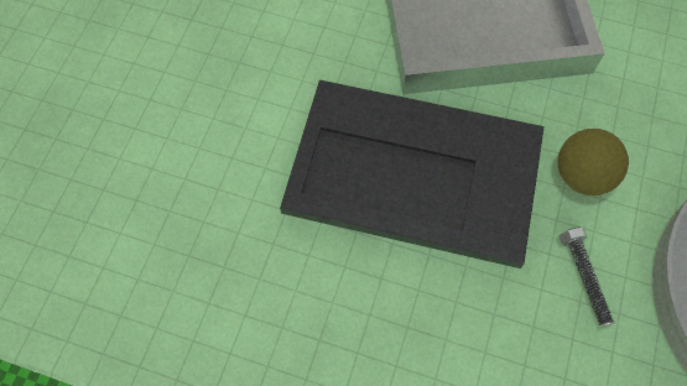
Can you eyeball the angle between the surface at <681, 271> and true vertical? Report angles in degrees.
90

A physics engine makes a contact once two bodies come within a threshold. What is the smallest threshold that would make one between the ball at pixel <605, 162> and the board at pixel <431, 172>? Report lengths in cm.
1.0

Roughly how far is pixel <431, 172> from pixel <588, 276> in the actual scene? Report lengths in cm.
9.5

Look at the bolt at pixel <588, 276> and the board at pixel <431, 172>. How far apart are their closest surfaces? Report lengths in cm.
1.5

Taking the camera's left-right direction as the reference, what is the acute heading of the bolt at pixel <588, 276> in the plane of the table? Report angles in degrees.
77

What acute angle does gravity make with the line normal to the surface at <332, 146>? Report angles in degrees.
0

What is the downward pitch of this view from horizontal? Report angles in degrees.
67

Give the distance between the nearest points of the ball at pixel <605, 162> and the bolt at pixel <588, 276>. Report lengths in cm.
1.8

